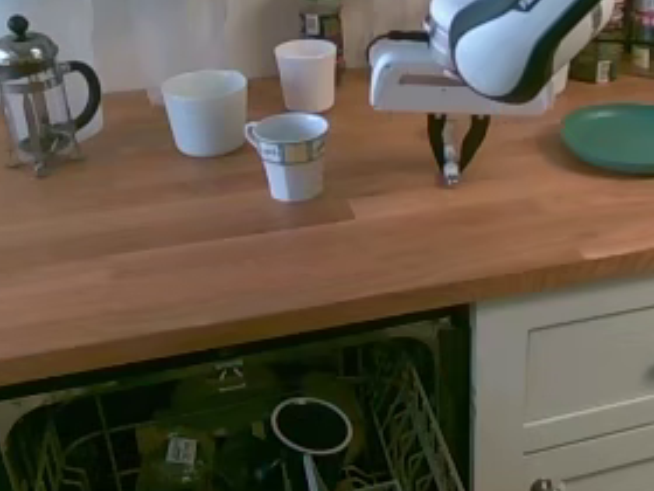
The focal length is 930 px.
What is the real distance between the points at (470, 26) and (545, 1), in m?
0.077
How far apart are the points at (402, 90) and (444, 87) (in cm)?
4.5
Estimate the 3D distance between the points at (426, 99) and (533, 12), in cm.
26.9
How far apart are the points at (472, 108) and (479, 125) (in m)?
0.033
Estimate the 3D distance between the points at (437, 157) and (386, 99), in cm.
11.1
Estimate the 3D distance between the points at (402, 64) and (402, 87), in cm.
3.2
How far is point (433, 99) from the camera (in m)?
1.003
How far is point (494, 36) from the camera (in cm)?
78.2
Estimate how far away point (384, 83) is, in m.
0.985
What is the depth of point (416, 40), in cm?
96.4
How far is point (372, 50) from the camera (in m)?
0.973
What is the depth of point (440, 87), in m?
0.992
